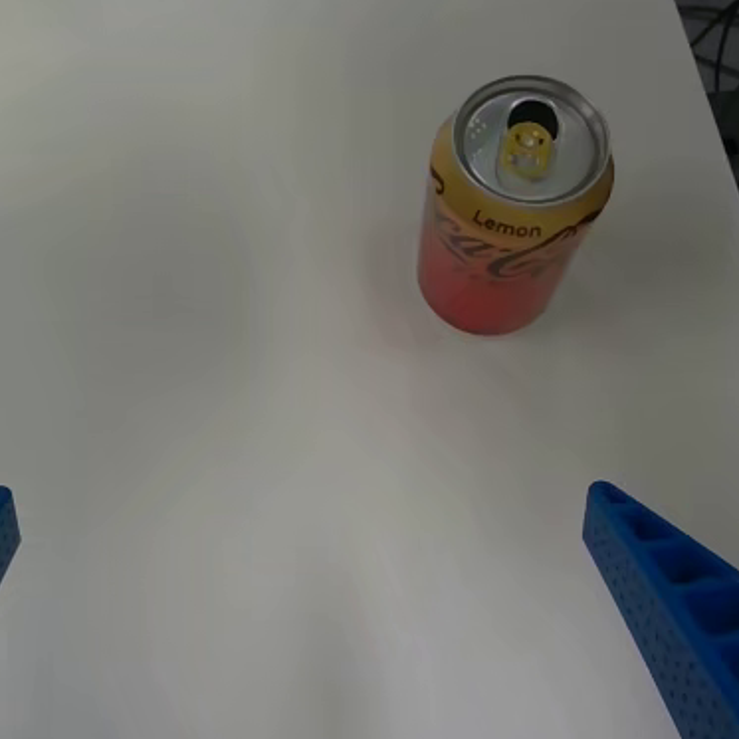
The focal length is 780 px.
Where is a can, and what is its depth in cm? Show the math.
Location: (508, 191)
Endpoints: (430, 158), (578, 245)
Apparent size = √((578 − 430)² + (245 − 158)²) = 172 px
Physical size ≈ 6.3 cm
Depth = focal length × physical size ÷ apparent size = 780 × 6.3 ÷ 172 = 28.6 cm
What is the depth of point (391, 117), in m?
0.42
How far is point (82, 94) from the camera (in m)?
0.45
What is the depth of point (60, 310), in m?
0.39
